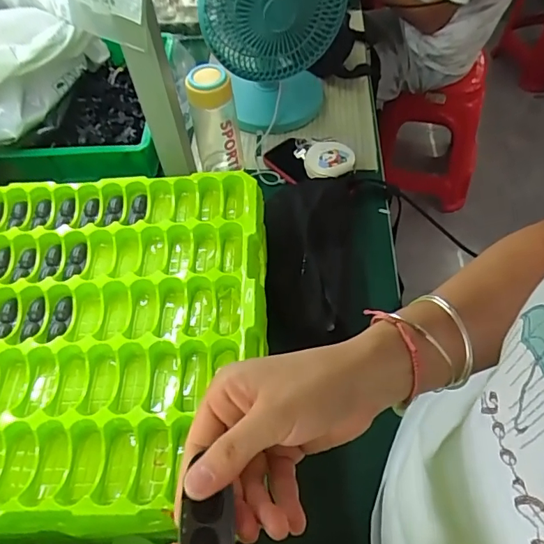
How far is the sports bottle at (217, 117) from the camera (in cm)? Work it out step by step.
Opposite edges: (204, 64), (222, 171)
True span ≈ 16.8 cm
Span in pixels = √((222 - 204)² + (171 - 64)²) = 109 px
Focal length ≈ 480 px
Distance from the camera = focal length × true span / span in pixels = 480 × 16.8 / 109 = 74.0 cm
